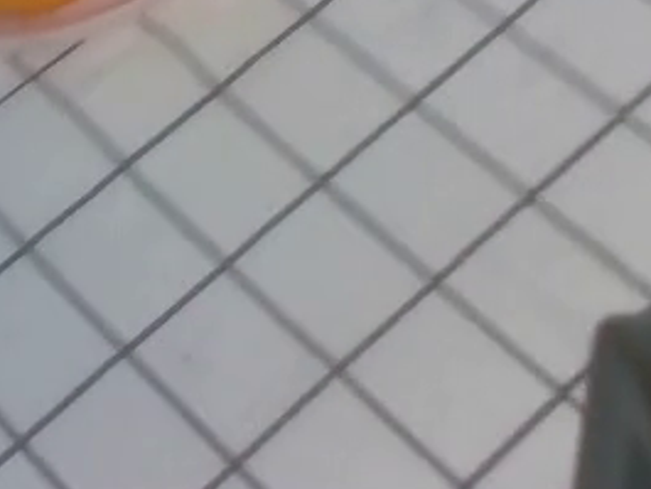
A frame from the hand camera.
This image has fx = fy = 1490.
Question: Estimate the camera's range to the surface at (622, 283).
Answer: Relative to the camera, the surface at (622, 283) sits at a depth of 45 cm.

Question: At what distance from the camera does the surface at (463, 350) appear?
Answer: The surface at (463, 350) lies at roughly 44 cm from the camera.

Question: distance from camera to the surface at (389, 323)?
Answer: The range from the camera to the surface at (389, 323) is 44 cm.

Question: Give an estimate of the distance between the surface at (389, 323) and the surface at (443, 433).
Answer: Going straight from the surface at (389, 323) to the surface at (443, 433) covers 4 cm.

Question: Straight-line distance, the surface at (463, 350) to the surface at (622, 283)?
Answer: A string stretched from the surface at (463, 350) to the surface at (622, 283) would measure 5 cm.

